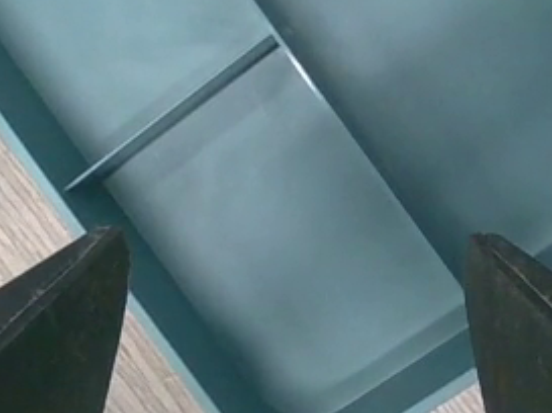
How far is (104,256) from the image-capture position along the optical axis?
138mm

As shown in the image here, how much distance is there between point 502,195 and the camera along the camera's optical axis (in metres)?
0.231

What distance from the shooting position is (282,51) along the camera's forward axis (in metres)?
0.233

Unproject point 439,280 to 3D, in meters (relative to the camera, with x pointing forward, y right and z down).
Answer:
(0.238, 0.049, 0.022)

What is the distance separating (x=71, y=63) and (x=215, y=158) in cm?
5.3

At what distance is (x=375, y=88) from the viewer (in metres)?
0.231

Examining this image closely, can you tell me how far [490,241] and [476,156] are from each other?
98 millimetres

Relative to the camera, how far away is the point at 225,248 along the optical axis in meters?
0.246

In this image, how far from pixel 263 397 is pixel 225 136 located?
8.2 cm

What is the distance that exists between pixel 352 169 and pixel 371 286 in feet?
0.118

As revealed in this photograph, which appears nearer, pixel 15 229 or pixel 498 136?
pixel 498 136

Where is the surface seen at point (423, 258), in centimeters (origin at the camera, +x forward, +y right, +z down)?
(23.7, 4.4, 1.5)

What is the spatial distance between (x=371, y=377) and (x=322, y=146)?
2.86 inches

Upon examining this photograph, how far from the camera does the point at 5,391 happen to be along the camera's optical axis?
95 mm

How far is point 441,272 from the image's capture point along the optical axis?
23.7 centimetres

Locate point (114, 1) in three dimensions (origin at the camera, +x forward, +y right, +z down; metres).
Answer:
(0.238, -0.049, -0.062)

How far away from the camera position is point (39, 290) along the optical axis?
11.2cm

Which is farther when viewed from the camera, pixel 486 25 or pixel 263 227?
pixel 263 227

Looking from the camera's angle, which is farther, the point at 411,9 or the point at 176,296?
the point at 176,296

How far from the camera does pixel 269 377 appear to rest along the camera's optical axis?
0.252 meters

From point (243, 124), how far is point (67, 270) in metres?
0.124
